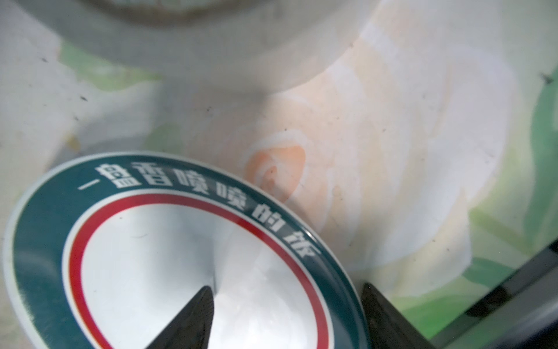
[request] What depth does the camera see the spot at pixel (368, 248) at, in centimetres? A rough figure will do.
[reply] 8
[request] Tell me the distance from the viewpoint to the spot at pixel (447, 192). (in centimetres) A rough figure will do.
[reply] 7
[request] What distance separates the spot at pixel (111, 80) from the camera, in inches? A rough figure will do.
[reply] 3
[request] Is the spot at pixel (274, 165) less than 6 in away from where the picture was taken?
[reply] Yes.
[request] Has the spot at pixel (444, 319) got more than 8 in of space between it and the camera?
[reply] No.
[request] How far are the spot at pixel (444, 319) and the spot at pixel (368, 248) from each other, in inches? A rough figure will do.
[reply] 2
